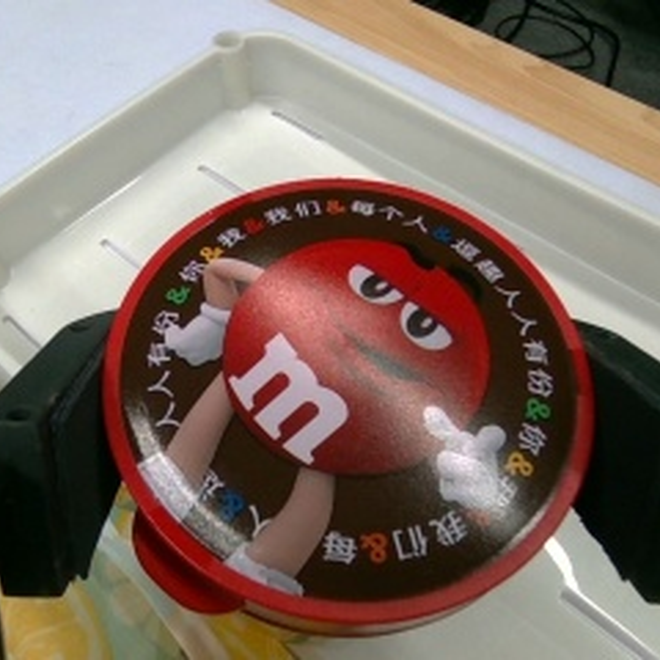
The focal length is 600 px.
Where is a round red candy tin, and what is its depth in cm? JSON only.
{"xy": [347, 391], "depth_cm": 8.4}
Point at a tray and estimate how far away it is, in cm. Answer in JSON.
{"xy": [265, 116], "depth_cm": 31.9}
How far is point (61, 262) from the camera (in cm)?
27.1
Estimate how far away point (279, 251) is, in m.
0.096
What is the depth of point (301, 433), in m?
0.081
